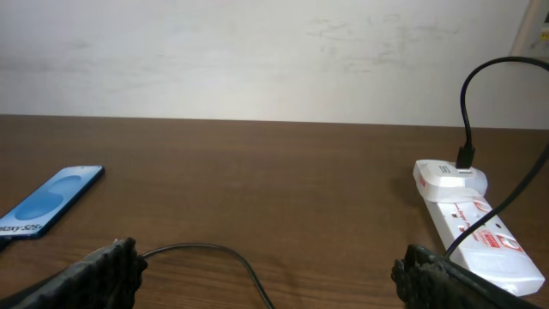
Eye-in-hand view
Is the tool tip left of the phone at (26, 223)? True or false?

false

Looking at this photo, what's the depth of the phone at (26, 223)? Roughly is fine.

Looks like 0.35 meters.

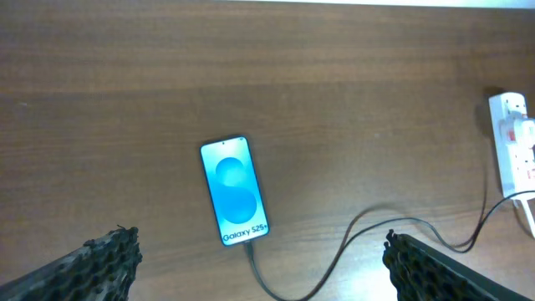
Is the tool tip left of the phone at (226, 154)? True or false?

false

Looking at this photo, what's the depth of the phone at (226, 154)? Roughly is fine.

Looks like 0.42 meters.

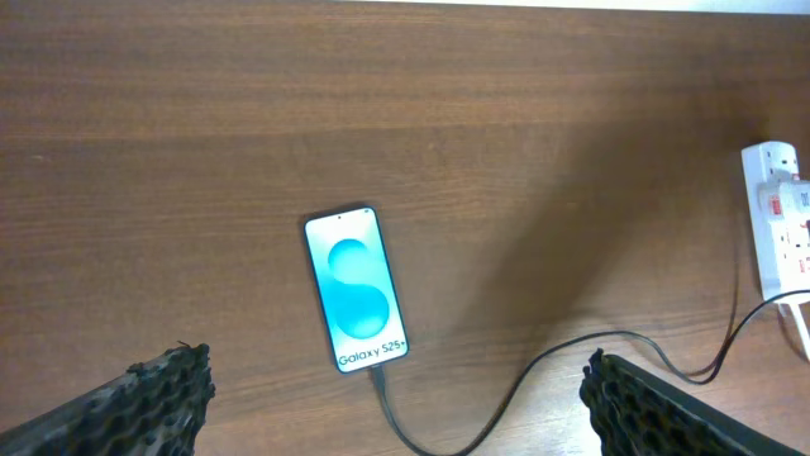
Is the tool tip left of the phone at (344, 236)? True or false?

false

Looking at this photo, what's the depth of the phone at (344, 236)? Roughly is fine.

Looks like 0.42 meters.

